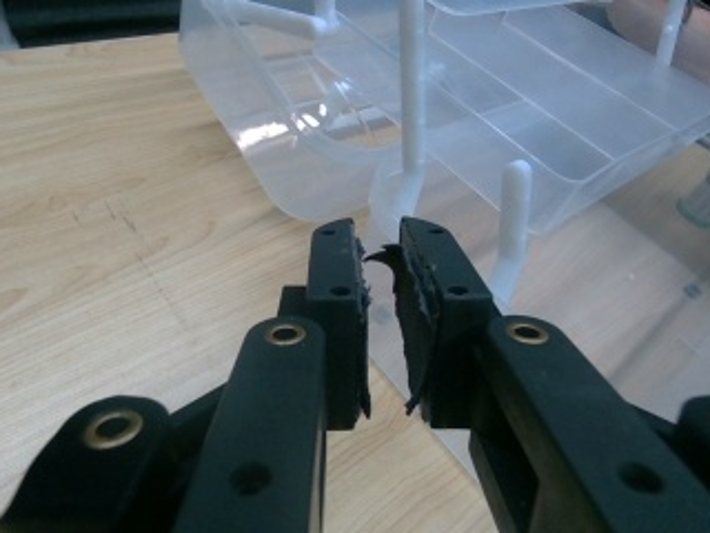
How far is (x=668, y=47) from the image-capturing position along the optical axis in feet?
1.159

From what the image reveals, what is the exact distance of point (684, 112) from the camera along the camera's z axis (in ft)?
1.001

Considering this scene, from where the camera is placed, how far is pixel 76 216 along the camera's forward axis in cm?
29.4

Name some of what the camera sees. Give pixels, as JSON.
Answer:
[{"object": "tray", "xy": [538, 101]}]

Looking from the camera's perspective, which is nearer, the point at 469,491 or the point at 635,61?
the point at 469,491

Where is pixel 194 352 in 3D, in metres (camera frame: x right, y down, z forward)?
(-0.087, 0.046, 0.256)

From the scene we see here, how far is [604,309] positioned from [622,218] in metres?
0.132

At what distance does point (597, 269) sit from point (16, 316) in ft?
1.314

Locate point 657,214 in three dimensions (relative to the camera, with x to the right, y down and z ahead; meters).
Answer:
(0.294, -0.051, 0.473)

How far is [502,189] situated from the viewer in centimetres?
18.3

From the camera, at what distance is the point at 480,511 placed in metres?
0.240

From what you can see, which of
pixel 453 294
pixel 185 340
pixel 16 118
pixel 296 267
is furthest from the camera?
pixel 16 118

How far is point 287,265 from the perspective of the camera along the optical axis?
0.312 metres

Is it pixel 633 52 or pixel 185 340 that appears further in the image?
pixel 633 52

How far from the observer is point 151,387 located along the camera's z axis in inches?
9.39

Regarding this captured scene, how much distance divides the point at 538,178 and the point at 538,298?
19.0 cm

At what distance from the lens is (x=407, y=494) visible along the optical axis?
237mm
